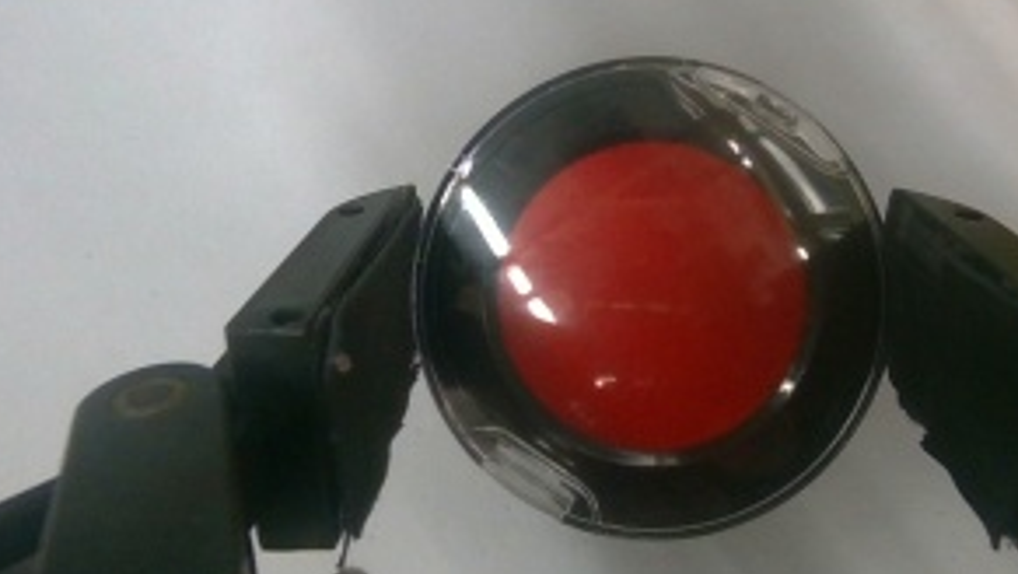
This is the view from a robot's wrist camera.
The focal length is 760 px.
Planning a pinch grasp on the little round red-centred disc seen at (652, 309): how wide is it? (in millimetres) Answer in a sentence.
To fit around the little round red-centred disc seen at (652, 309), the fingers should spread 34 mm.
